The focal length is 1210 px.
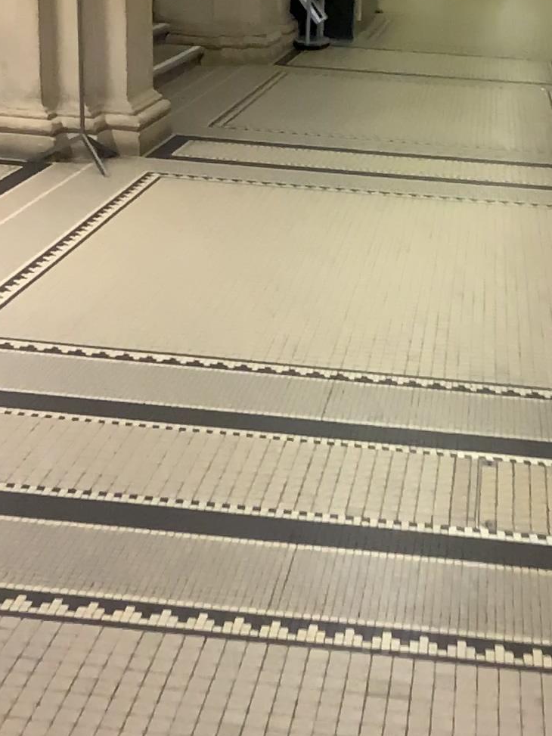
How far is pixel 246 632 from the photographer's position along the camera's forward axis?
102 inches

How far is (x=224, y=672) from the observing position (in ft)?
8.11

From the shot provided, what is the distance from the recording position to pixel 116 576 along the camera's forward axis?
2.81 metres

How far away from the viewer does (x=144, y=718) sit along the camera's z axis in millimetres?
2346

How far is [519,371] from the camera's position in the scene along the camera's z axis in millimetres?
3993

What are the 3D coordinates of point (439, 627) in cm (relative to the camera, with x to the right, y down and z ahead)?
(36, 56, 263)

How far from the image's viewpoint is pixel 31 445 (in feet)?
11.2

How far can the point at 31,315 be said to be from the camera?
4358 millimetres

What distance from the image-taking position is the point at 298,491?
10.5 feet

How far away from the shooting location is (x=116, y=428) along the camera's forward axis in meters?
3.53
